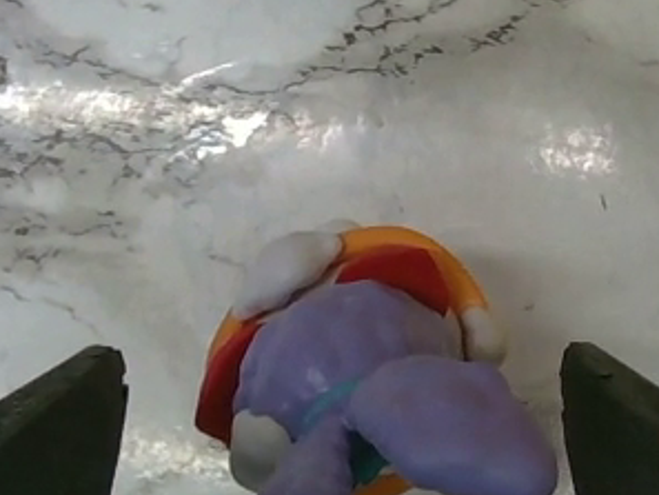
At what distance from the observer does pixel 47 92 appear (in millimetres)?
205

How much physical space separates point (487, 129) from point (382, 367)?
0.096 metres

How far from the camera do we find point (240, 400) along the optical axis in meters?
0.132

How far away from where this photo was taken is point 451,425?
0.092 metres

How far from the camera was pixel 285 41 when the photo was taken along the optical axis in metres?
0.196

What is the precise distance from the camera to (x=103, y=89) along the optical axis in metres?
0.203

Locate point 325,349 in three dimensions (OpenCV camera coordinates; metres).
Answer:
(-0.001, 0.014, 0.122)

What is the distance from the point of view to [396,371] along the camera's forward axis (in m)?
0.102

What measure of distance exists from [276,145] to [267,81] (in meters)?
0.015

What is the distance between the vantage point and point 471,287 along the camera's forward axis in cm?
14.8

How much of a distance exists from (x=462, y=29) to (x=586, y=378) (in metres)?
0.091

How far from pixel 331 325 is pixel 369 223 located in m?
0.071

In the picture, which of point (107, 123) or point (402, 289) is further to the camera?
point (107, 123)

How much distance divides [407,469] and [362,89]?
0.380ft

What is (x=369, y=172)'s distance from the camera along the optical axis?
194 millimetres

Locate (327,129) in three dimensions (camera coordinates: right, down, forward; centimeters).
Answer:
(0.0, -2.6, 19.5)

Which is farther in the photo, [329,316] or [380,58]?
[380,58]

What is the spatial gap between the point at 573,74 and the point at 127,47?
0.329 ft

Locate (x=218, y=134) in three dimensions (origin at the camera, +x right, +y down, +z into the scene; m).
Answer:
(-0.025, -0.026, 0.199)

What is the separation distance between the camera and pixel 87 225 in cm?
20.5

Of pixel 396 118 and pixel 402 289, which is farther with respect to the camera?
pixel 396 118
